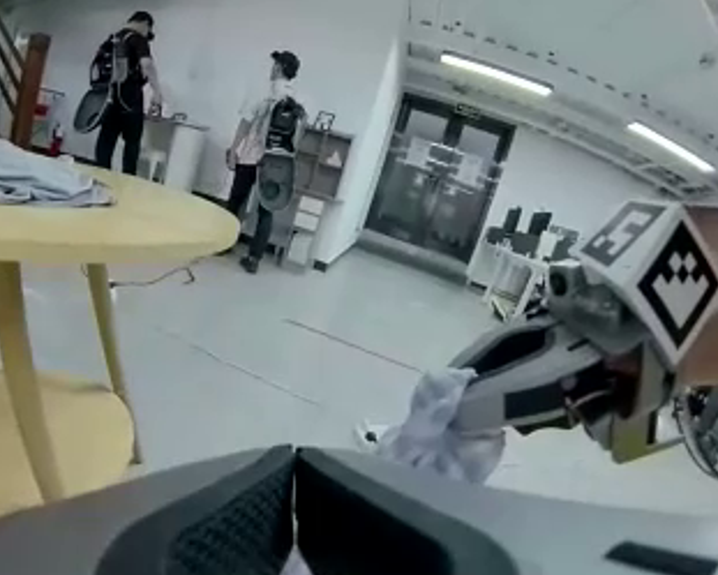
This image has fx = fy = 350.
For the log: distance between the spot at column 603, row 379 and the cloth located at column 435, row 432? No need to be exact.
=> About 0.1 m.
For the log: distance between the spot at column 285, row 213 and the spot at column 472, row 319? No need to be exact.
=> About 2.1 m.
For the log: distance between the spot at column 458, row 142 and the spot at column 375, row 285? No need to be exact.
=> About 2.7 m.
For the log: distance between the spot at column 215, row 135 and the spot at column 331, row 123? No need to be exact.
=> About 1.2 m.
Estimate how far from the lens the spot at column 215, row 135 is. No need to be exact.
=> About 3.1 m.
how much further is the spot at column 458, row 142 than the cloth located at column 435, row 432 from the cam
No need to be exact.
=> About 4.5 m.
